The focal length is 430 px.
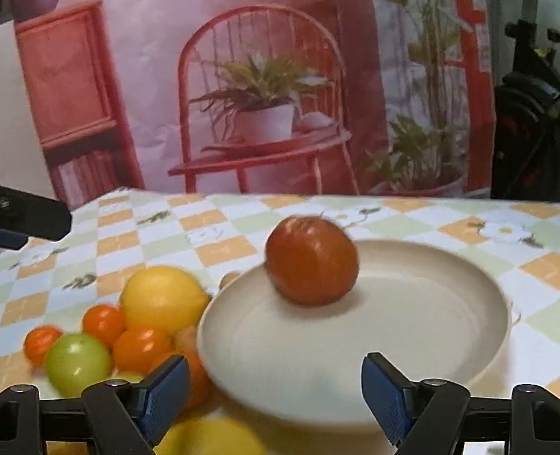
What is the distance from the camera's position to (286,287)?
29.7cm

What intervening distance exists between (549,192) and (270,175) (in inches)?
33.36

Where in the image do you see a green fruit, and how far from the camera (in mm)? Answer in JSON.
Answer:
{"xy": [78, 363], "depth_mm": 228}

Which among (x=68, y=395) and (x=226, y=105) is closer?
(x=68, y=395)

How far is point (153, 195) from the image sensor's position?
67.0 centimetres

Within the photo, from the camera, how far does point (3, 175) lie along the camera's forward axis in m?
1.083

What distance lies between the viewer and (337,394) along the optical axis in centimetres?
22.3

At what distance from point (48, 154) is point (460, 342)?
0.909m

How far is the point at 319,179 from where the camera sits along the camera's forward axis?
1.088 meters

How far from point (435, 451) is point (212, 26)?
97.1 cm

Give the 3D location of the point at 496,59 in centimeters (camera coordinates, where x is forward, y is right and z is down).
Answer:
(118.8, 69.4, -55.5)

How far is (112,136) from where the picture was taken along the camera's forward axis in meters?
0.894

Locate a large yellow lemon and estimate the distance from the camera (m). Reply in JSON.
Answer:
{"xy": [164, 299], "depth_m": 0.276}

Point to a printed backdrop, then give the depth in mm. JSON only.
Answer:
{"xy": [267, 31], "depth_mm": 925}

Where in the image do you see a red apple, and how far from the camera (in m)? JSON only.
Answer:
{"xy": [312, 260], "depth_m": 0.286}

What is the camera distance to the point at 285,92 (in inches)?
38.94

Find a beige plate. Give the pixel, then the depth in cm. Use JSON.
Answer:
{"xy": [440, 319], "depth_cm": 26.4}

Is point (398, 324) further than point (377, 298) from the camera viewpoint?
No

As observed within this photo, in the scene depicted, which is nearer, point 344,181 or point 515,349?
point 515,349

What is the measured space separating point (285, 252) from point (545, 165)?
3.813 ft

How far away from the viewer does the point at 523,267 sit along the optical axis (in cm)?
31.3

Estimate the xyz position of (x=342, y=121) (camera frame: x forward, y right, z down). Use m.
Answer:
(1.057, 0.157, -0.268)
